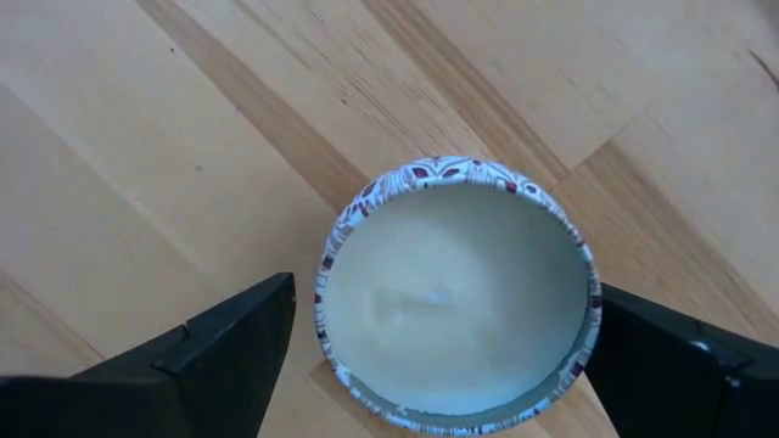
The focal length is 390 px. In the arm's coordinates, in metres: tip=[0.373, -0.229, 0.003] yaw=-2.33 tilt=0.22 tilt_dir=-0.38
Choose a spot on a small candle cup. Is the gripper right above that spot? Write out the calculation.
Small candle cup: pixel (458, 293)
Where the gripper would land: (435, 285)
Offset right in the image ≈ 0.005 m
Offset up in the image ≈ 0.003 m
Image right, in the arm's axes = (cos(yaw), sin(yaw)) = (cos(-2.33), sin(-2.33)) = (-0.688, -0.725)
Image up, in the arm's axes = (-sin(yaw), cos(yaw)) = (0.725, -0.688)
Move = offset right · image right + offset up · image up = 0.005 · (-0.688, -0.725) + 0.003 · (0.725, -0.688) = (-0.001, -0.006) m
Goal = tip + move = (0.373, -0.229) + (-0.001, -0.006) = (0.372, -0.235) m
Length of the move = √((-0.001)² + (-0.006)²) = 0.006 m
Lined up (within 0.02 m)? 0.006 < 0.02, so yes
